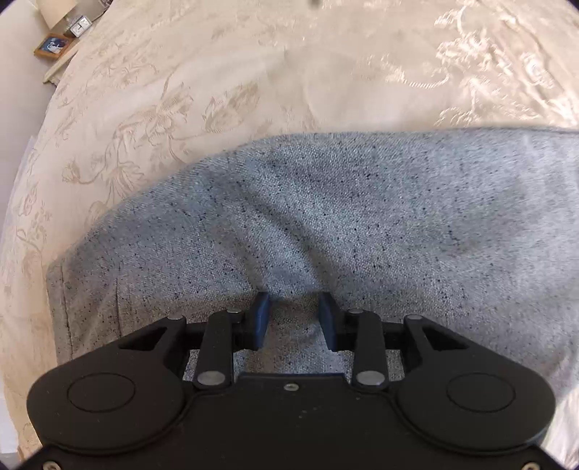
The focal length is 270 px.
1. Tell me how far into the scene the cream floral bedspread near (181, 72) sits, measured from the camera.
9.6 in
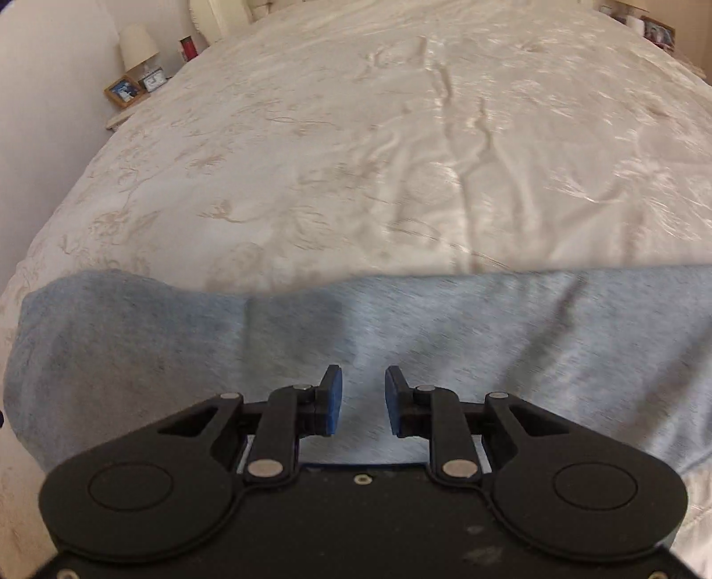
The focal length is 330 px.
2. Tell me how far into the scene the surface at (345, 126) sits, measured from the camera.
14.2 in
